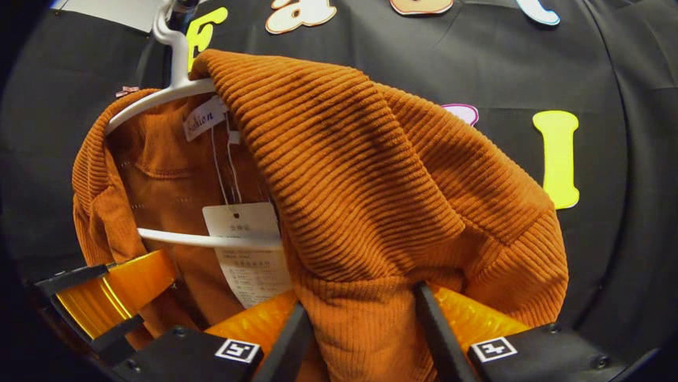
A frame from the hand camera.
Say whether the spot at pixel (295, 49) is located less than 300 millimeters from the camera that shot this. (yes/no)
Answer:
No.
Is the distance from the camera to the spot at pixel (420, 75) greater than the distance to the spot at pixel (235, 1)? (yes/no)
Answer:
No.
checking depth order, the spot at pixel (340, 58) or the spot at pixel (535, 159) nearer the camera?
Answer:
spot at pixel (535, 159)
I'm wondering how far the spot at pixel (235, 1) is from the spot at pixel (558, 169). [mm] Just the number.
Answer:
1224
The spot at pixel (340, 58) to the spot at pixel (295, 49), how far, in mm? Just the number.
Answer:
145
Tell me how far it is between the spot at pixel (535, 159) and the spot at pixel (420, 75). [mm] Just the number.
Answer:
370
